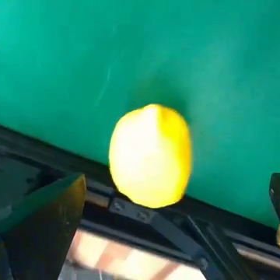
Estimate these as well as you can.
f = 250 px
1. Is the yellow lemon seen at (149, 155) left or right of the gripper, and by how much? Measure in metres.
0.014 metres to the left
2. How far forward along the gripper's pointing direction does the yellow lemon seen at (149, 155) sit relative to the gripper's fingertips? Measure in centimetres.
2.3 centimetres
